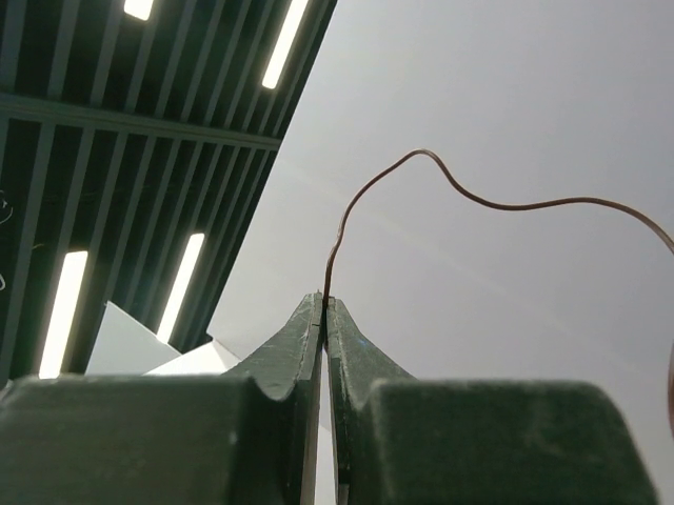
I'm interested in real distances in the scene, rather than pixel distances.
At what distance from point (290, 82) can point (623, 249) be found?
2233 millimetres

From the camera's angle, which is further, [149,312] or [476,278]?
[149,312]

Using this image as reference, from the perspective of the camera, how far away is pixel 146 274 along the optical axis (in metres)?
2.26

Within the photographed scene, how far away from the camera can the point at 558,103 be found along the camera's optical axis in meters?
0.54

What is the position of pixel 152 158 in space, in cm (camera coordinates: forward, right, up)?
(193.3, -83.0, 46.1)

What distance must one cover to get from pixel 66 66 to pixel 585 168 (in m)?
1.64

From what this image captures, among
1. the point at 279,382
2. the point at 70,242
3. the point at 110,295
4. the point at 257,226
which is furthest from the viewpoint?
the point at 110,295

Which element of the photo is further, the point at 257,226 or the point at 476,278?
the point at 257,226

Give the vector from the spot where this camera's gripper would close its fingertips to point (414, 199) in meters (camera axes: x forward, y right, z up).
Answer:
(0.493, 0.135, 0.106)

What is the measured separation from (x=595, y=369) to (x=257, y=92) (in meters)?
2.08

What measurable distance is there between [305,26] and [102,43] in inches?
49.14

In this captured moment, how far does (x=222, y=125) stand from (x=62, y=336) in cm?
128.1

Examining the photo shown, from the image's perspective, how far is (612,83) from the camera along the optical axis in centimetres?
51.2

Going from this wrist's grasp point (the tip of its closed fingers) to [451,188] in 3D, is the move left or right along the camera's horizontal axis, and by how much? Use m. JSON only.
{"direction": "right", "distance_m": 0.185}

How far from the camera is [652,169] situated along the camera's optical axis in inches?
19.95

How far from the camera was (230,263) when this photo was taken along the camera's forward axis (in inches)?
110.23

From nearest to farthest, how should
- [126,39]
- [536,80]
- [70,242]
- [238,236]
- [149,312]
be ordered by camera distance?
[536,80] → [126,39] → [70,242] → [149,312] → [238,236]

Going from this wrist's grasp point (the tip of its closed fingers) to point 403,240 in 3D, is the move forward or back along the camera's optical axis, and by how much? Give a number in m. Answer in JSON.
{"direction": "forward", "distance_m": 0.508}

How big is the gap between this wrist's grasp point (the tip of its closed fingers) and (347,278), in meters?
0.56

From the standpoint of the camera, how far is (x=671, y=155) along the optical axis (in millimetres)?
496

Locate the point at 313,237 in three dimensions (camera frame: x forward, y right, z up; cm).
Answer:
(72.0, -2.7, 3.3)

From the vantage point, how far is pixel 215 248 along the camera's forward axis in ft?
8.65

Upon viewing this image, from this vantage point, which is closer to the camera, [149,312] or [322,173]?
[322,173]

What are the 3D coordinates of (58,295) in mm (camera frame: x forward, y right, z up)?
(1809, -1196, -172)

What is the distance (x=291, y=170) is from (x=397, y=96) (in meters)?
0.22

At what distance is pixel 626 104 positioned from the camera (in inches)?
20.03

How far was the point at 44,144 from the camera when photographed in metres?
1.43
